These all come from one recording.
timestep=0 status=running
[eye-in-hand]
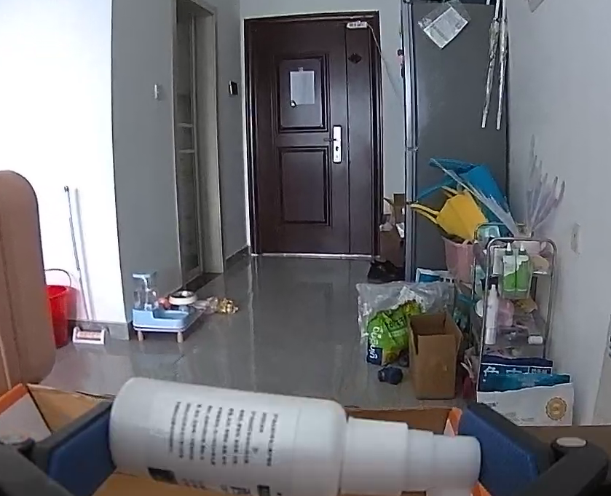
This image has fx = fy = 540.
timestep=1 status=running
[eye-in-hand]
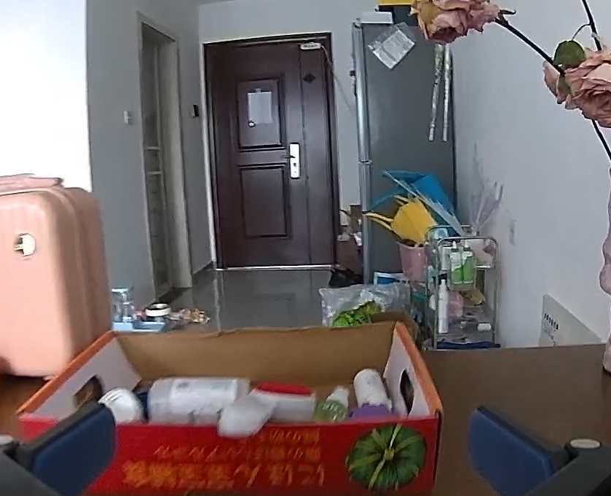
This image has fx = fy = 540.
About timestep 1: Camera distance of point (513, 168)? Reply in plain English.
Approximately 1.87m.
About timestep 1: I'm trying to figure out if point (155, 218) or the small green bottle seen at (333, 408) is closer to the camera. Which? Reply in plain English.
The closer one is the small green bottle seen at (333, 408).
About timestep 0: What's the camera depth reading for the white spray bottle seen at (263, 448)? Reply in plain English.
That's 0.12m.
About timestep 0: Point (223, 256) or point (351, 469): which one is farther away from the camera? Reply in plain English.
Point (223, 256) is further.
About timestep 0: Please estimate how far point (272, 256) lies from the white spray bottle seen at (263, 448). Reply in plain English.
Around 4.75m, point to point.
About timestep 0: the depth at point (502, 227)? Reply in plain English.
Close to 2.10m.
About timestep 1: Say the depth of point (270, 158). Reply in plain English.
4.92m or so.
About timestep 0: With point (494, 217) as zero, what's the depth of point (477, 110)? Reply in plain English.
It's 0.51m deeper.
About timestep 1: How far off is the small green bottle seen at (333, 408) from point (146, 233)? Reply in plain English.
Best guess: 3.37m.
